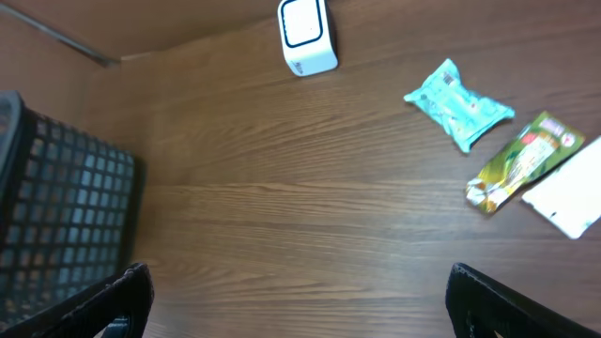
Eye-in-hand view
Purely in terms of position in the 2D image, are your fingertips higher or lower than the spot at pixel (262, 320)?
higher
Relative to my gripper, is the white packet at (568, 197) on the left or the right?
right
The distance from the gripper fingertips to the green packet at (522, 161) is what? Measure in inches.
15.0 inches
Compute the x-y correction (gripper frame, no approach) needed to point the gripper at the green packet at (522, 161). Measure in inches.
10.5 inches right / 2.9 inches down
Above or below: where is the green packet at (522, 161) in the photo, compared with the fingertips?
above
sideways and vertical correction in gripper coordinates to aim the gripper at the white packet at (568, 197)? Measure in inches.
12.6 inches right / 4.3 inches down
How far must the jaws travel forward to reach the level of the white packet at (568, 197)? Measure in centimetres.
24.1 centimetres
